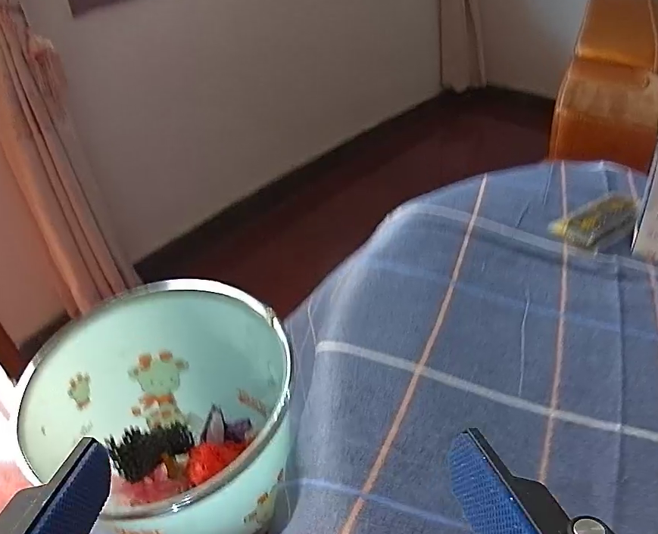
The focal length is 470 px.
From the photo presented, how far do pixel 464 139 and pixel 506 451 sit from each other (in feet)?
7.187

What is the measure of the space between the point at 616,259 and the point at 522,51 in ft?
7.951

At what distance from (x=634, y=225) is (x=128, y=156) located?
3.958 feet

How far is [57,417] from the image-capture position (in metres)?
0.339

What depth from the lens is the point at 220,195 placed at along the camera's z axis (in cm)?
152.5

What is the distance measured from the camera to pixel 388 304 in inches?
13.41

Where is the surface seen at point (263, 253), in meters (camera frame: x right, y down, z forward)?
(-0.213, -0.047, 1.531)

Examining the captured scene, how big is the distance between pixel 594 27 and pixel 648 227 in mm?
1170

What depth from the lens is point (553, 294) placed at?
347 mm

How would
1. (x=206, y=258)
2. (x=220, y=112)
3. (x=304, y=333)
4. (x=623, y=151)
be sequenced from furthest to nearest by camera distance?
(x=206, y=258) > (x=220, y=112) > (x=623, y=151) > (x=304, y=333)

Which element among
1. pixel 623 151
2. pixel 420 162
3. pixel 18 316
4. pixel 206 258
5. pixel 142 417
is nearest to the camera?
pixel 142 417

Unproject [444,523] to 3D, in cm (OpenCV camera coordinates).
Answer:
(6.1, 12.6, 20.4)

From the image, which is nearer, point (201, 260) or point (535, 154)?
point (201, 260)

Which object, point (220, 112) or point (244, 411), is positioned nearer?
point (244, 411)

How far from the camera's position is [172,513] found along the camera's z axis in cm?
23.5

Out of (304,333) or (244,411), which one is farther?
(244,411)

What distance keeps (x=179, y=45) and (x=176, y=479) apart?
4.007 feet

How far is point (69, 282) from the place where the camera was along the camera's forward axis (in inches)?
41.28

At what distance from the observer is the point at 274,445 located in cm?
27.4

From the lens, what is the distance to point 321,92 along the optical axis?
68.63 inches

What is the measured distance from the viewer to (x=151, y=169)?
127.8 cm

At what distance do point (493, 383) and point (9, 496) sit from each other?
1.113 meters

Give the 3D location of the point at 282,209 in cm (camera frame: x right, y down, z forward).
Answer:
(-17.2, -21.9, 175.3)
